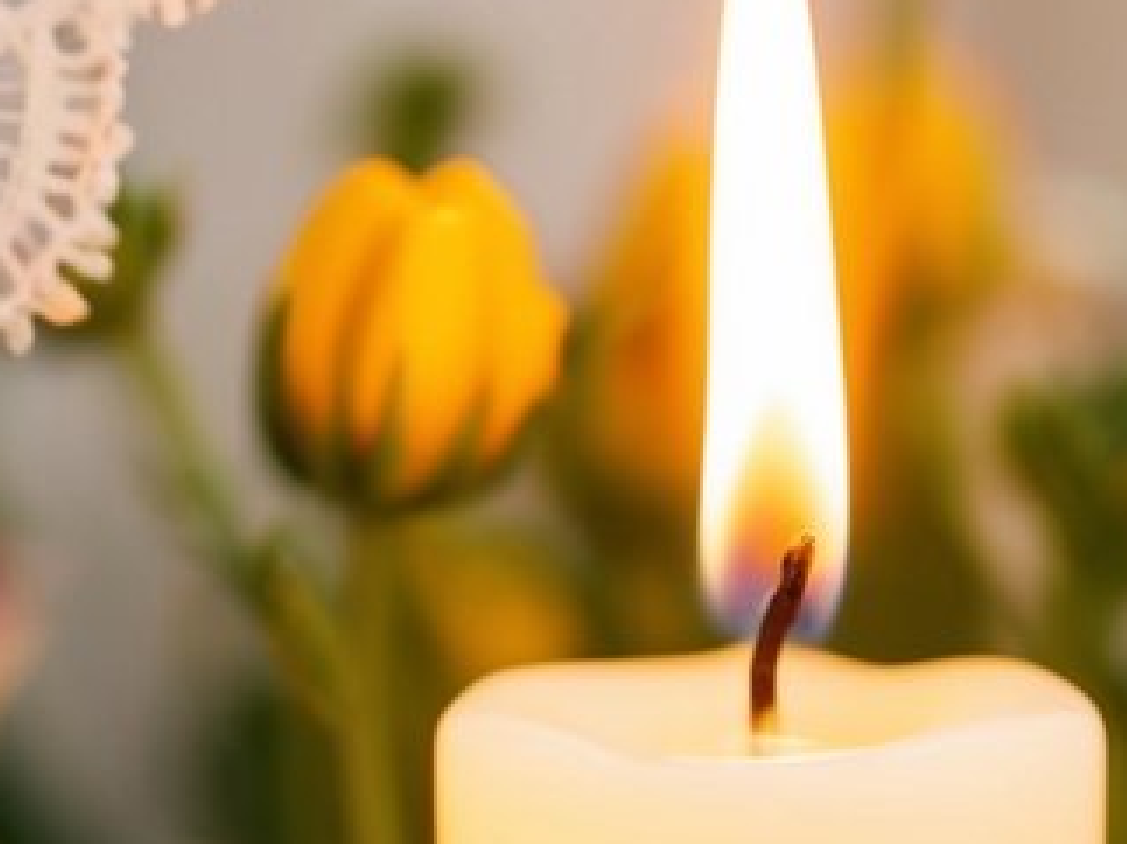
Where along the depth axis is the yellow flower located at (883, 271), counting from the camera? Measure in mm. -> It's about 514 mm away.
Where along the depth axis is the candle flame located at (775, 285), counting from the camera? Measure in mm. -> It's about 393 mm away.
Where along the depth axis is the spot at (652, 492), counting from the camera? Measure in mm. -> It's about 490 mm away.
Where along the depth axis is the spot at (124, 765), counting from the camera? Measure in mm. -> It's about 518 mm away.
